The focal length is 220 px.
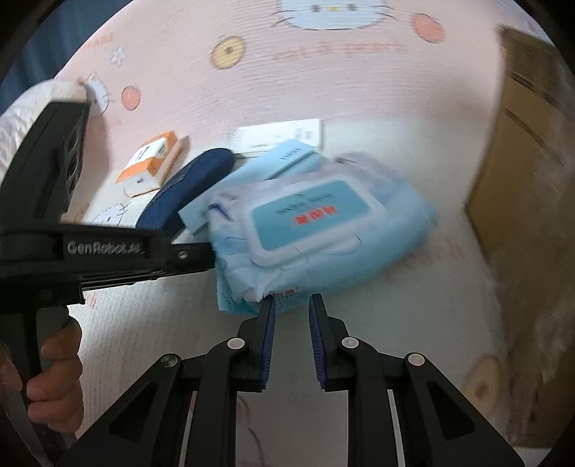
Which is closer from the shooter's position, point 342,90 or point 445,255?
point 445,255

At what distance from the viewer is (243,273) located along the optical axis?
130 mm

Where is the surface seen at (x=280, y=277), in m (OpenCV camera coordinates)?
(-0.004, 0.021, 0.130)

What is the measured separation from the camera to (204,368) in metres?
0.062

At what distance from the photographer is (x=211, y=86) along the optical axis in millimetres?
288

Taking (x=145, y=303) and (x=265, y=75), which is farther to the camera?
(x=265, y=75)

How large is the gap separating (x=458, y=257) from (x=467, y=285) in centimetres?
3.0

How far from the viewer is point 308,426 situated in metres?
0.119

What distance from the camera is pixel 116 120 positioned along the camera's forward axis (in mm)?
336

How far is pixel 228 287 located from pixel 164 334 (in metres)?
0.109

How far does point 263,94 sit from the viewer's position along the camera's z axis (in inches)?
11.43

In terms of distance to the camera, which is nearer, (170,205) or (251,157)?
(170,205)

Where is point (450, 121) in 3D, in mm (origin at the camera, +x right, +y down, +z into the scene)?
(275, -201, 255)

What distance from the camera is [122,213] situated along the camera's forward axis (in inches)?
12.03

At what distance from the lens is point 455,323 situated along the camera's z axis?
0.439ft

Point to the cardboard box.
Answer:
(532, 201)

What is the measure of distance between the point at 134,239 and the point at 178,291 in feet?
0.355

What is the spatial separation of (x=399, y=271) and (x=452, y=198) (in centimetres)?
12.5
